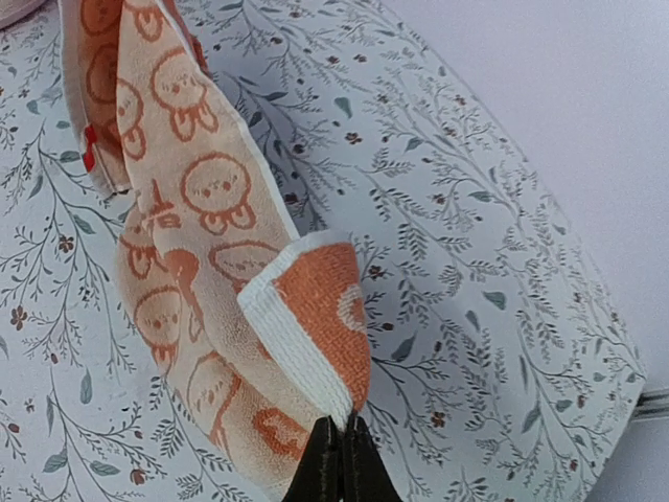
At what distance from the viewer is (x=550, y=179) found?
416 millimetres

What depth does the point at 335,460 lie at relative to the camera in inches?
2.81

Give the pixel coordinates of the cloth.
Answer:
[210,200]

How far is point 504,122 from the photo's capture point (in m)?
0.438

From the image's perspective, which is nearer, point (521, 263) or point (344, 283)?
point (344, 283)

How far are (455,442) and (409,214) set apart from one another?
213mm

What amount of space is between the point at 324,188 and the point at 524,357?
0.845 feet

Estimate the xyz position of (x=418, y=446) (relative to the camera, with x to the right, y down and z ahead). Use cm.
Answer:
(6.7, 16.0, 25.4)

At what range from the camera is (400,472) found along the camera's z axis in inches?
9.52

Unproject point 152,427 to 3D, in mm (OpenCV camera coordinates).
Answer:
(-130, 126, 207)

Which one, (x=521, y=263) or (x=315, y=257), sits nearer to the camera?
(x=315, y=257)

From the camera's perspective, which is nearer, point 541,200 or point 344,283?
point 344,283

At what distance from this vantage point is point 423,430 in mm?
260

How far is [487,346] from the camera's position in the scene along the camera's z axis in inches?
12.02

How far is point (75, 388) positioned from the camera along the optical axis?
0.198 m

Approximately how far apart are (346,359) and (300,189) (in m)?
0.232

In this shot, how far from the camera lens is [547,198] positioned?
1.357 ft

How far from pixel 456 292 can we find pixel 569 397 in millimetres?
191
